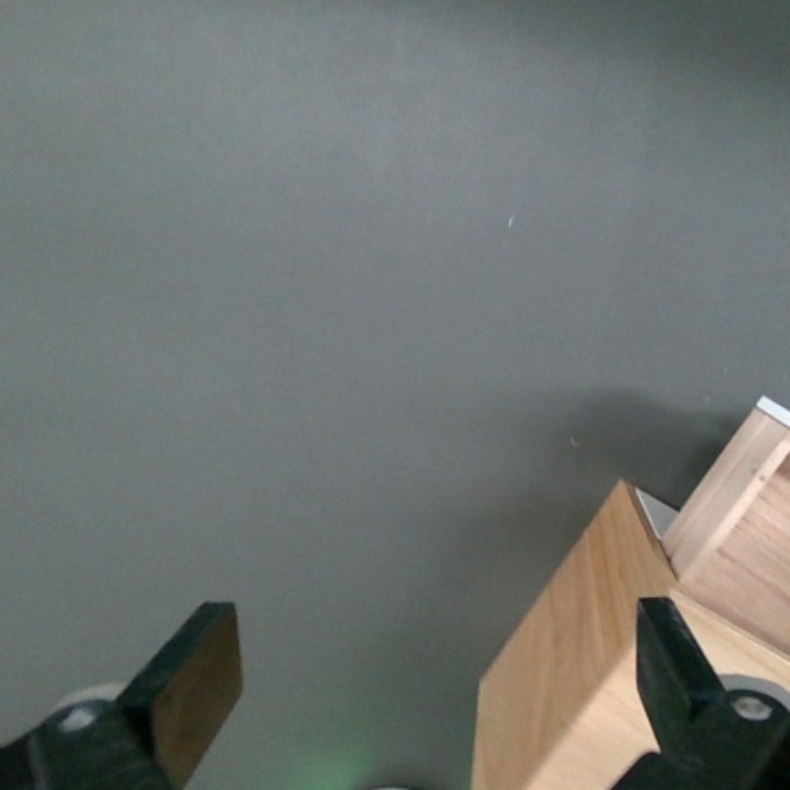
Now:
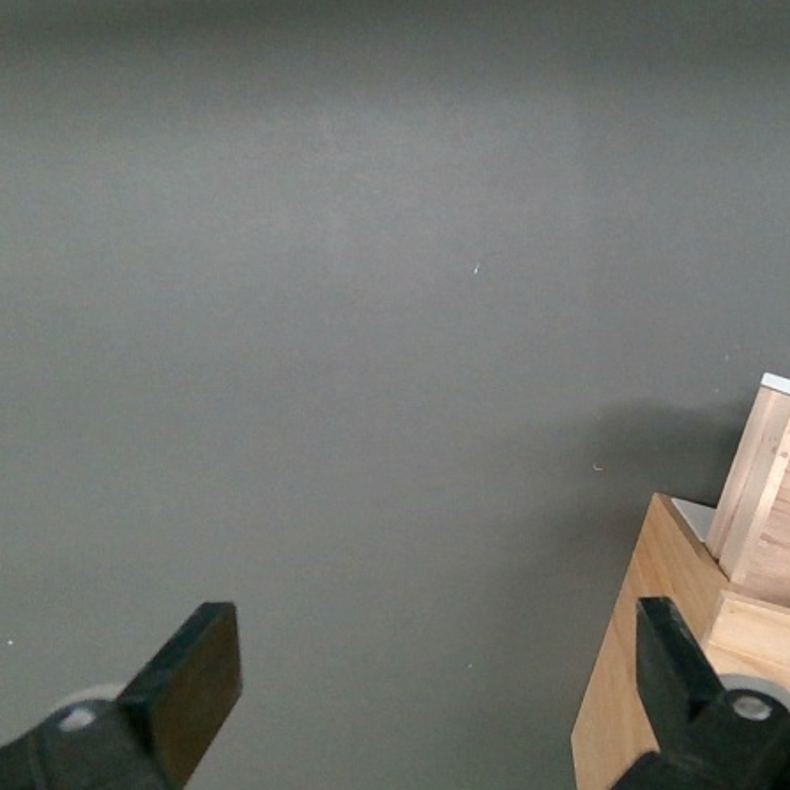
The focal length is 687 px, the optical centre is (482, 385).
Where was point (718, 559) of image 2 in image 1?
[670, 558]
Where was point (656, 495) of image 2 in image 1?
[622, 482]
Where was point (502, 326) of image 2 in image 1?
[521, 282]
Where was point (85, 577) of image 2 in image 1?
[47, 420]
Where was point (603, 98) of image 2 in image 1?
[682, 84]
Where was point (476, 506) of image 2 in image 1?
[449, 449]
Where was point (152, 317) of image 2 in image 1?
[175, 180]
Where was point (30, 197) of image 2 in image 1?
[75, 19]
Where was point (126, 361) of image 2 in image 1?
[137, 217]
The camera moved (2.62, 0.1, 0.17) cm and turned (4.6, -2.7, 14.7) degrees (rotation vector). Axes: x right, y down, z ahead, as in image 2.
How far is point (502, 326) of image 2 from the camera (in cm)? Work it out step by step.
Same point in image 1: (521, 282)
Lens distortion: small
With the camera's turn undone = (521, 282) rotated by (-4.6, 2.7, -14.7) degrees = (532, 326)
Shift in x = 532 - 502 = 30 px
Pixels from centre = 532 - 482 = 50 px
Depth = (focal length * move right - pixels from centre * move ahead) / shift = (687 * 2.62 - 50 * 0.17) / 30 = (1799.94 - 8.5) / 30 = 1791.44 / 30 = 59.7 cm
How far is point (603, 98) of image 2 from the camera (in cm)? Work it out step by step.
Same point in image 1: (682, 84)
Lens distortion: small
With the camera's turn undone = (682, 84) rotated by (-4.6, 2.7, -14.7) degrees = (635, 101)
Shift in x = 635 - 603 = 32 px
Pixels from centre = 635 - 482 = 153 px
Depth = (focal length * move right - pixels from centre * move ahead) / shift = (687 * 2.62 - 153 * 0.17) / 32 = (1799.94 - 26.01) / 32 = 1773.93 / 32 = 55.4 cm
